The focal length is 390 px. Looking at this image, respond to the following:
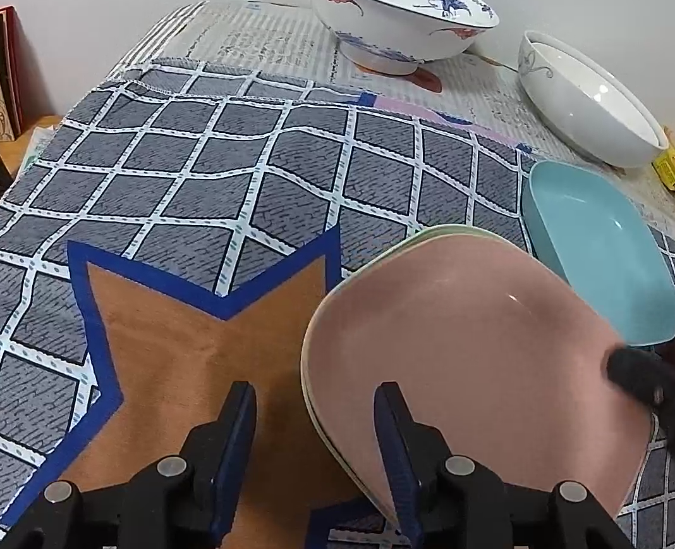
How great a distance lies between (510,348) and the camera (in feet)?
0.532

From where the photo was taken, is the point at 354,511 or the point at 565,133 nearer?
the point at 354,511

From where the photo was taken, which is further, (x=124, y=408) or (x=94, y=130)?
(x=94, y=130)

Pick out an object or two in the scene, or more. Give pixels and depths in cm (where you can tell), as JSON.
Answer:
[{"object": "pink plate", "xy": [459, 355], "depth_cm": 15.8}, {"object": "green plate", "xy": [421, 236]}]

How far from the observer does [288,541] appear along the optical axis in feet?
0.393

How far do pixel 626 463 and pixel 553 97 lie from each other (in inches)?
12.16

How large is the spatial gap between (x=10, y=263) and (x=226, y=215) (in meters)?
0.105

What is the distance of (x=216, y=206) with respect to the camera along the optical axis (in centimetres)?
17.0

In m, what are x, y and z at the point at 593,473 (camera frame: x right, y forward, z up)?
(0.109, 0.121, -0.080)

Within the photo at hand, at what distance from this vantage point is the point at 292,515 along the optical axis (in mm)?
125

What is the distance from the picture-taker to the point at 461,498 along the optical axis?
6.6 centimetres

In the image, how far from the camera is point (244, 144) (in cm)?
20.7

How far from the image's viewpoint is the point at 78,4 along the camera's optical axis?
1.081ft

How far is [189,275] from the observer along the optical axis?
5.74 inches

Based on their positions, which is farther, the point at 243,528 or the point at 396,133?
the point at 396,133

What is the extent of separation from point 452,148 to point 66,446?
26.0 cm

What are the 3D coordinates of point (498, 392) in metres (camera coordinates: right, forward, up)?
(0.069, 0.150, -0.049)

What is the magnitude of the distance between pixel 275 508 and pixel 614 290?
0.260 metres
